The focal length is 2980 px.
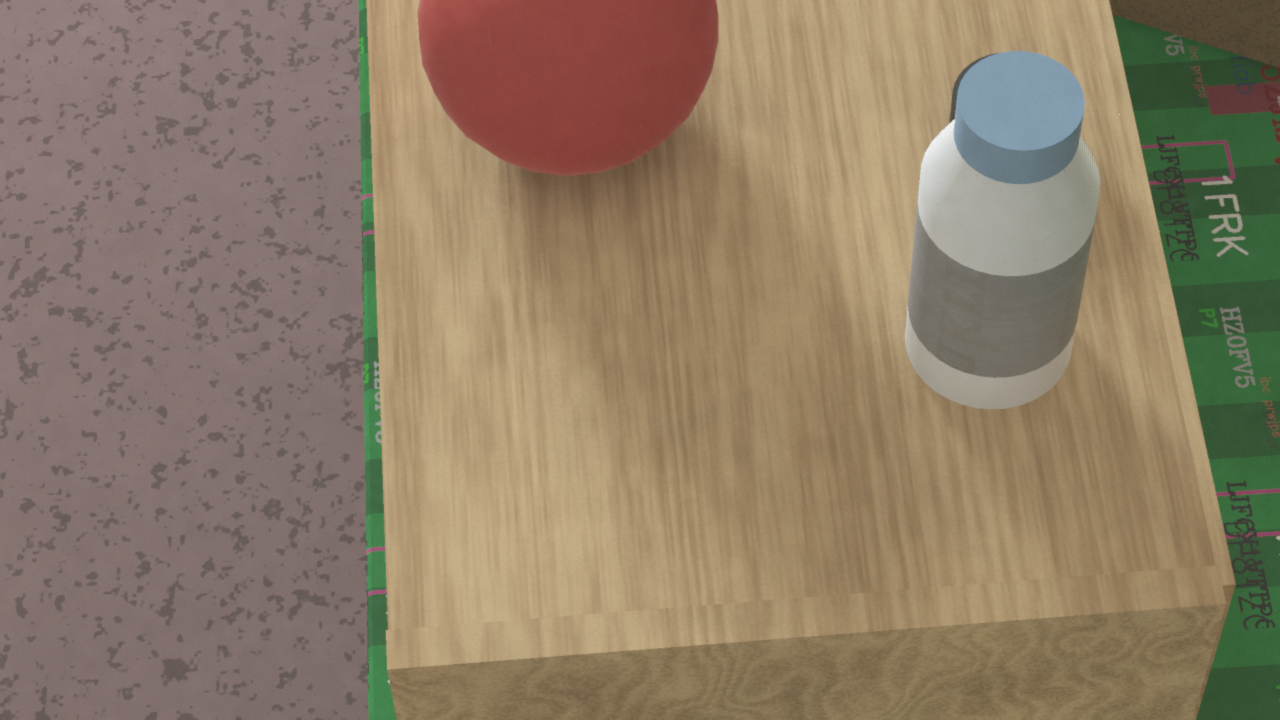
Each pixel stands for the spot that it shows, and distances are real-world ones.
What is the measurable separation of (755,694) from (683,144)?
0.159m

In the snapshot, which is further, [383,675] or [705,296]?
[383,675]

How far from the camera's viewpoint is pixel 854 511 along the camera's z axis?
75.7cm

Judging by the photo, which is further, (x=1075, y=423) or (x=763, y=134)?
(x=763, y=134)

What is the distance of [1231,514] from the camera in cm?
106.9

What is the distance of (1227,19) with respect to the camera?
117.1cm

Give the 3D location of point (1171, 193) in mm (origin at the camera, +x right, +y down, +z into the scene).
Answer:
(205, -64, 1149)

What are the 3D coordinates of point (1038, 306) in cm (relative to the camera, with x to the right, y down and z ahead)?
(9.9, -1.3, 73.6)

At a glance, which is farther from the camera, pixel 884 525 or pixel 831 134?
pixel 831 134

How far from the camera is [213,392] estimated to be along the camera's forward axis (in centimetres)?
192.7

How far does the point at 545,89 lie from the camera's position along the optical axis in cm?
76.5

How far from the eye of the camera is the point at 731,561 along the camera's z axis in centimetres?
74.9

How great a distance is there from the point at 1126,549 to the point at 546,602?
0.146 meters

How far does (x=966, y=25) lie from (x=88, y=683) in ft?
3.595

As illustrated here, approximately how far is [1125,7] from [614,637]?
538mm

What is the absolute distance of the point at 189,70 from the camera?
6.814 feet

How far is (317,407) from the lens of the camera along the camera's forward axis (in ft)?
6.295

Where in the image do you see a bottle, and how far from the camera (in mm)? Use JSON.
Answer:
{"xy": [1002, 235], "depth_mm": 713}
